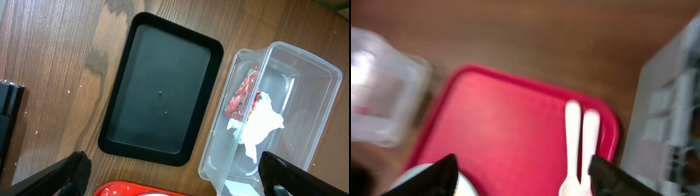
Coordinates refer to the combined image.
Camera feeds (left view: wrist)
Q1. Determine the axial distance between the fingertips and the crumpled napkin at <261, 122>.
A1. roughly 27.6 centimeters

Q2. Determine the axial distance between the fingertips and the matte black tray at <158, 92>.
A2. roughly 27.4 centimeters

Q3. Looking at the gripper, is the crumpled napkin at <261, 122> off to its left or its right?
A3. right

